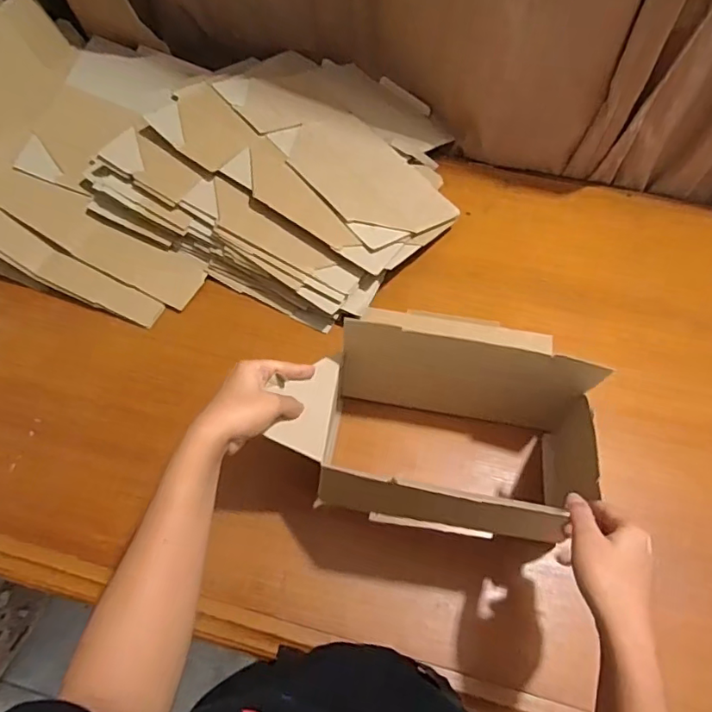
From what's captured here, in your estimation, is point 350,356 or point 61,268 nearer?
point 350,356

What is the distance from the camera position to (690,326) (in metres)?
0.737

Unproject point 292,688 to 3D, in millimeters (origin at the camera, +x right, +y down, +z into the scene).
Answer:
(-53, 278, 443)

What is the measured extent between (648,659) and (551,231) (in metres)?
0.620

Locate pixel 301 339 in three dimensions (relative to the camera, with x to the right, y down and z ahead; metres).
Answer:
(-0.074, -0.023, 0.722)

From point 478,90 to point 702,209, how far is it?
41.8 centimetres

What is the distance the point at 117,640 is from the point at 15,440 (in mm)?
395

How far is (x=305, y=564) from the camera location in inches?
22.73

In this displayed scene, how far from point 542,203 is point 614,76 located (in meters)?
0.203

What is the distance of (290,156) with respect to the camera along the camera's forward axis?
0.770 m

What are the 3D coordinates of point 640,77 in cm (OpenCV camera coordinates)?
(35.7, -35.0, 66.6)

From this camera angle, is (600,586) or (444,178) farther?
(444,178)

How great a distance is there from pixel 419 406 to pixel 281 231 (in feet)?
0.977

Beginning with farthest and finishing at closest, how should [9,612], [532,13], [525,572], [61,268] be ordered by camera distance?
[9,612]
[61,268]
[532,13]
[525,572]

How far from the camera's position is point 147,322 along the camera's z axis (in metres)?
0.726

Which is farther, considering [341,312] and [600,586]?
[341,312]

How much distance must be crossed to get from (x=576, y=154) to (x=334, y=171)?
378 mm

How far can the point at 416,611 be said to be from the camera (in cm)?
55.3

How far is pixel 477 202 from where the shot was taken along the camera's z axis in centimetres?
84.6

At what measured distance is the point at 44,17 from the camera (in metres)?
0.809

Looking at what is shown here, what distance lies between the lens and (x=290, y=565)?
57.7 cm

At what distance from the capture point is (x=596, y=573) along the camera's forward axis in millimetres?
380

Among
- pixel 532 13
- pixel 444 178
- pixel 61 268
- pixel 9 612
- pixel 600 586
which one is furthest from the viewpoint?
pixel 9 612
